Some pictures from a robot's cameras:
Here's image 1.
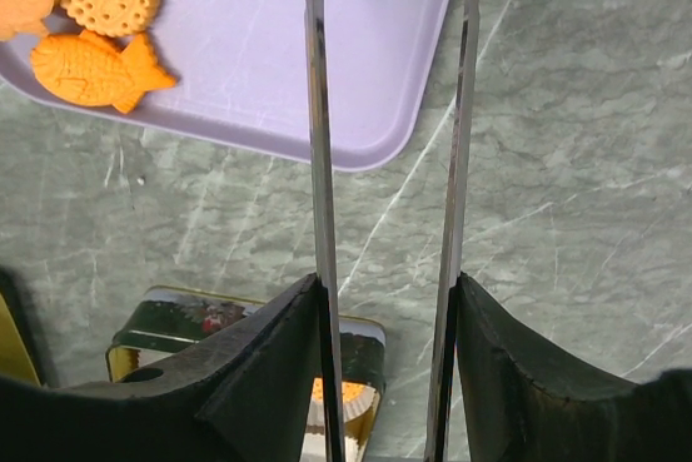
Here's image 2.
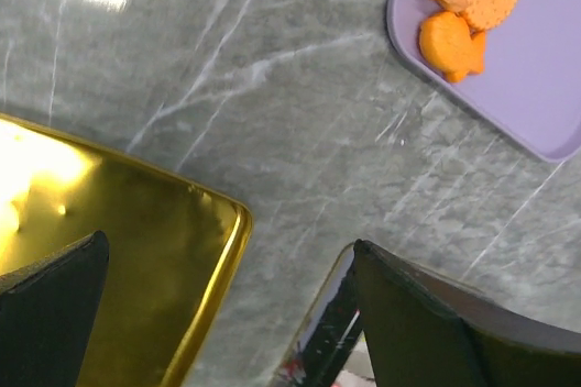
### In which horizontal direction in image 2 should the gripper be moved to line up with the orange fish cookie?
right

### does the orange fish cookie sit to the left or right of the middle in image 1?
left

